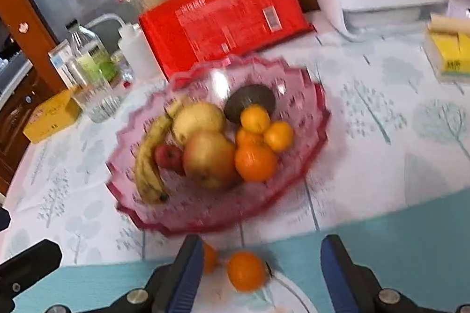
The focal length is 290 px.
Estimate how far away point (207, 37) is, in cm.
45.1
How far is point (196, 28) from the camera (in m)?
0.439
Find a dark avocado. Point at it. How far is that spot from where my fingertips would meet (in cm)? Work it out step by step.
Where the fingertips would meet: pixel (264, 245), depth ~ 12.9 cm
Dark avocado: pixel (246, 96), depth ~ 34.1 cm
Forward = object depth - fingertip depth = 34.1 - 12.9 = 21.2 cm
Right of the fingertips ~ -2.0 cm
Down from the fingertips ~ -12.1 cm
Straight-line distance = sqrt(forward**2 + right**2 + down**2) = sqrt(21.2**2 + (-2.0)**2 + (-12.1)**2) = 24.5 cm
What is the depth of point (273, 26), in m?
0.474
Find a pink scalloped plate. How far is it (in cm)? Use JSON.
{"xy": [191, 210], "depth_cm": 30.3}
